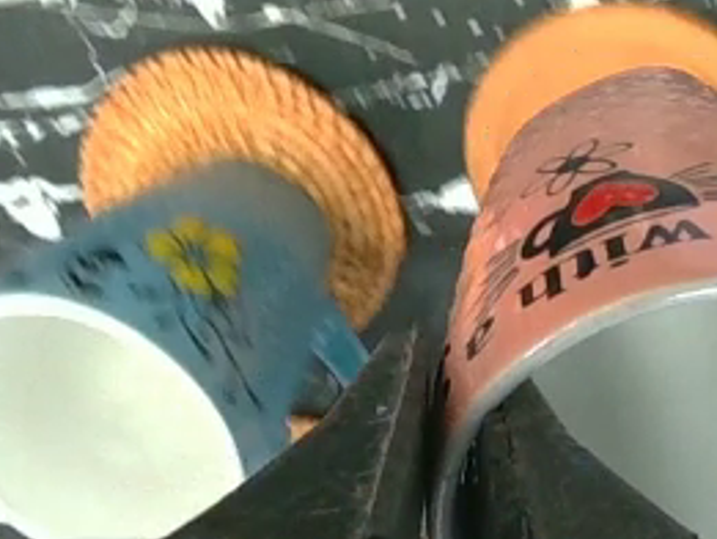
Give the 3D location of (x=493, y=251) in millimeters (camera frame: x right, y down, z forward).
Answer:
(18, -2, 139)

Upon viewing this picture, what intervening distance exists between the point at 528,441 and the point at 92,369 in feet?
0.743

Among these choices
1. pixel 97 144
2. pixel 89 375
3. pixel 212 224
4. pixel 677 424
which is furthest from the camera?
pixel 97 144

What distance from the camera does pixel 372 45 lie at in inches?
12.09

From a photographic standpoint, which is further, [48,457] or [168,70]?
[168,70]

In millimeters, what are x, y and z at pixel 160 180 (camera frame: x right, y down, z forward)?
(-56, -26, 314)

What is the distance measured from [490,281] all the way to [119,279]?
0.139 meters

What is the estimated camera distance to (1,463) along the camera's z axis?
28.7 cm

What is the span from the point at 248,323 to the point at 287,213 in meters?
0.056

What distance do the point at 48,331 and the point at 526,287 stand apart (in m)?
0.193

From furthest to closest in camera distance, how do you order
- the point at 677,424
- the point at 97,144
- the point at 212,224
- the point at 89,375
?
the point at 97,144
the point at 89,375
the point at 212,224
the point at 677,424

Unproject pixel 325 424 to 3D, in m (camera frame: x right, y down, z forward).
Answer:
(-0.003, 0.016, 0.110)

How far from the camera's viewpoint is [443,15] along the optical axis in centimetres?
29.6

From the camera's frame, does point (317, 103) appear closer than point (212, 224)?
No

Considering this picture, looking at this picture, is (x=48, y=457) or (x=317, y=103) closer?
(x=48, y=457)

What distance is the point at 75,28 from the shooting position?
33.6 cm

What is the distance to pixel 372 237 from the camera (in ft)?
1.099

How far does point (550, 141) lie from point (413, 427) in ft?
0.202

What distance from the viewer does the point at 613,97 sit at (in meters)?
0.171

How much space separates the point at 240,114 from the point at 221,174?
0.070ft

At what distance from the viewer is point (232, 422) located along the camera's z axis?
9.78 inches

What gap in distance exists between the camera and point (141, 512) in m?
0.292

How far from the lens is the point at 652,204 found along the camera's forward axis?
0.119m
